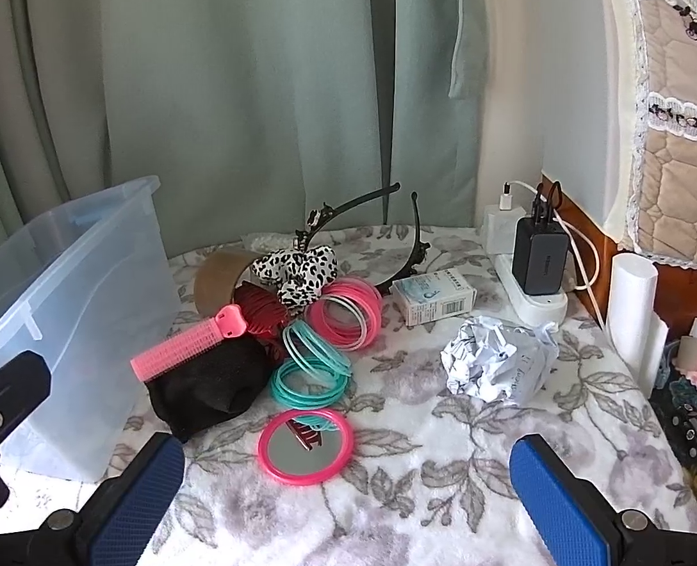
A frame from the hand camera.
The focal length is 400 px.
**Question:** camera to the point at (x=631, y=100) distance pls
**Answer:** 279 mm.

**Question:** Who's closer to the camera, the point at (x=169, y=45) or the point at (x=394, y=205)?
**Answer:** The point at (x=169, y=45).

**Question:** Give me the range from the camera to the point at (x=289, y=463).
**Answer:** 276 mm.

**Question:** Taking depth into account, what's the distance between the point at (x=266, y=80) and the point at (x=261, y=286)?
**Answer:** 258 mm.

**Question:** Check whether the distance from the camera to the point at (x=261, y=286) exceeds 200 mm.
**Answer:** Yes.

**Question:** Find the distance between the point at (x=266, y=80) and the camera.
**Answer:** 428 mm.

**Question:** dist the point at (x=169, y=45) to the point at (x=631, y=100)?
**Answer:** 514 mm.

**Question:** Please report the distance between the lens and the point at (x=382, y=125).
**Answer:** 462 mm.

